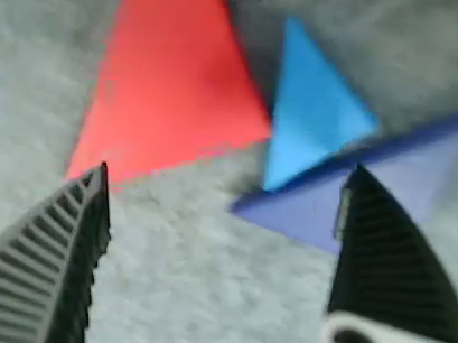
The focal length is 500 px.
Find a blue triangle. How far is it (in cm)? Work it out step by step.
Pixel: (311, 110)
Edge pixels: (274, 103), (375, 117)
Size in pixels = sqrt((375 - 274)^2 + (117 - 103)^2) = 102 px
True size: about 2.6 cm
Depth = focal length * true size / size in pixels = 500 * 2.6 / 102 = 12.7 cm
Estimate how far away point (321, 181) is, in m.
0.145
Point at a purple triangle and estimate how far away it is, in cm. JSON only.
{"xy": [412, 164], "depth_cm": 13.7}
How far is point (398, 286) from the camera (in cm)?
8.5
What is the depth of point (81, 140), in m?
0.161
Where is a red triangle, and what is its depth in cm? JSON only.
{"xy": [171, 71], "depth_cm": 14.4}
